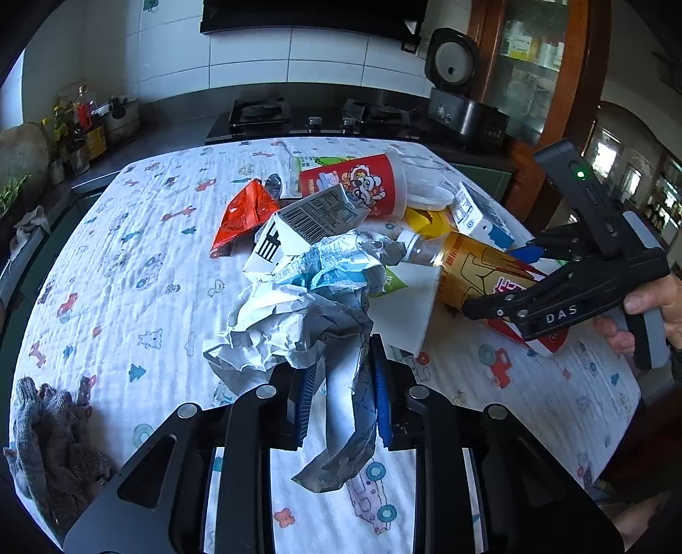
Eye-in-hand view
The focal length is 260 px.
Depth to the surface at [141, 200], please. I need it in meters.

0.323 m.

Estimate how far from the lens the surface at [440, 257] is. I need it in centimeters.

20.5 cm.

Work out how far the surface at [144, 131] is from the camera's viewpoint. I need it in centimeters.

70.5 cm.

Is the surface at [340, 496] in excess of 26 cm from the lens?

No.

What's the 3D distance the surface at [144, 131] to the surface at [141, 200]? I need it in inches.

29.8 in.

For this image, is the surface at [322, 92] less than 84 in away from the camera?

Yes.

